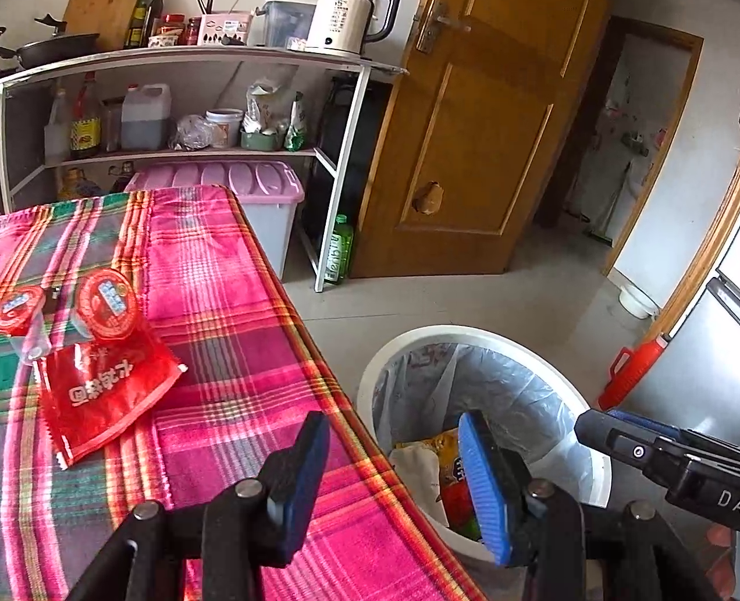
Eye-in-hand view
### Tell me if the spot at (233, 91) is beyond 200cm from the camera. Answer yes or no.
no

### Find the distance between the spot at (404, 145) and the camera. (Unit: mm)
1030mm

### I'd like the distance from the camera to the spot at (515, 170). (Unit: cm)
125.3cm

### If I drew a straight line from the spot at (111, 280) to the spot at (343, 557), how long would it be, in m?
0.203m

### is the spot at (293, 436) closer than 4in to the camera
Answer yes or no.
no

